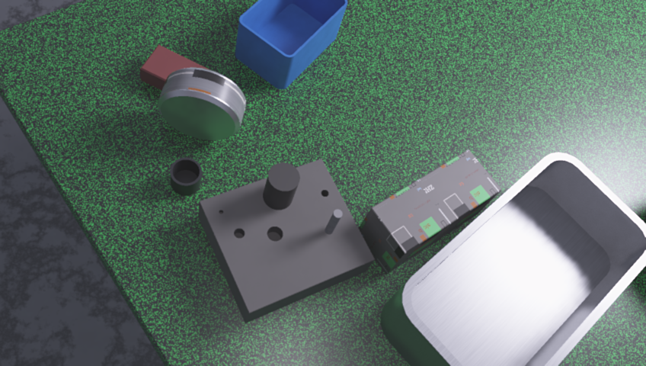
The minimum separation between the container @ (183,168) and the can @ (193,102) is 3.6 cm.
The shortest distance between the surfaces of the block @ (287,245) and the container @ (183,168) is 2.4 cm.
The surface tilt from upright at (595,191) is 0 degrees.
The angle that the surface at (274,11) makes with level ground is 90 degrees.
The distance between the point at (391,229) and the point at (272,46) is 23.5 cm.
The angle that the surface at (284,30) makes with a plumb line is 90 degrees.
